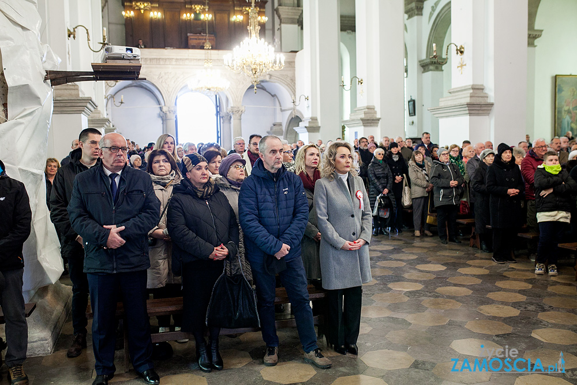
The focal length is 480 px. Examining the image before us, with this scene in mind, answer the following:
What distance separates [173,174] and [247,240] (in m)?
1.06

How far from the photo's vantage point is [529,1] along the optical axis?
15.9 meters

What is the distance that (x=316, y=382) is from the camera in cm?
324

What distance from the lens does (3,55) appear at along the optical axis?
3777 mm

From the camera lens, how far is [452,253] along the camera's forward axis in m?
6.89

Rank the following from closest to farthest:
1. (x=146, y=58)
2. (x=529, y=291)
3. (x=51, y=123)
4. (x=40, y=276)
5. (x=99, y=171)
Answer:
(x=99, y=171), (x=40, y=276), (x=529, y=291), (x=51, y=123), (x=146, y=58)

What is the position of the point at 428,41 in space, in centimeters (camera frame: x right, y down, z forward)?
(557, -597, 1917)

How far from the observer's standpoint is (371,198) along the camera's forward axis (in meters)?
8.48

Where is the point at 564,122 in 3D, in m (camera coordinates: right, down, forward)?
(9.55, -2.44, 16.77)

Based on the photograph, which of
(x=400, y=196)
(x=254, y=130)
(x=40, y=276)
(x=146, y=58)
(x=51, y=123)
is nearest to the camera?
(x=40, y=276)

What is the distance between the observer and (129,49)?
15.1 feet

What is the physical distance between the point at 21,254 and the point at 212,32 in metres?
20.0

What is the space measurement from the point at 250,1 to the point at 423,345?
20.1 m

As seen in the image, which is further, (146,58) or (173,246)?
(146,58)

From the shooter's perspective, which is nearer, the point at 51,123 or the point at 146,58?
the point at 51,123

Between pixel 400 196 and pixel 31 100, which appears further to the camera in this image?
pixel 400 196

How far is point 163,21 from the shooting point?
21.1 m

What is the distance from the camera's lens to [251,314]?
11.3 ft

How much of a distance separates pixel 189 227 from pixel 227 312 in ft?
2.17

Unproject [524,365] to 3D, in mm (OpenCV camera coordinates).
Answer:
(1643, 1203, 3373)

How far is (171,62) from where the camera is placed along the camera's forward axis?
715 inches

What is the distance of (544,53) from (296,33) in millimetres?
9744

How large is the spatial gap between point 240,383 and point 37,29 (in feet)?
11.3
